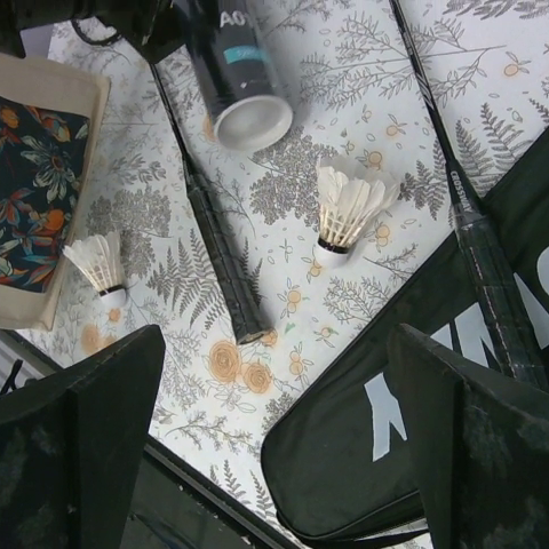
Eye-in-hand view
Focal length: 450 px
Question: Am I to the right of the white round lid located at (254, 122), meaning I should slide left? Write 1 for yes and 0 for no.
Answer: 1

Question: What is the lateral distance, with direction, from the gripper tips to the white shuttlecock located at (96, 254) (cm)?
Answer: 19.3 cm left

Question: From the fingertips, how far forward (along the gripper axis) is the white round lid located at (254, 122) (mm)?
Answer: 263 mm

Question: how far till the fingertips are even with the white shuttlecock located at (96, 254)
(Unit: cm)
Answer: 25.1 cm

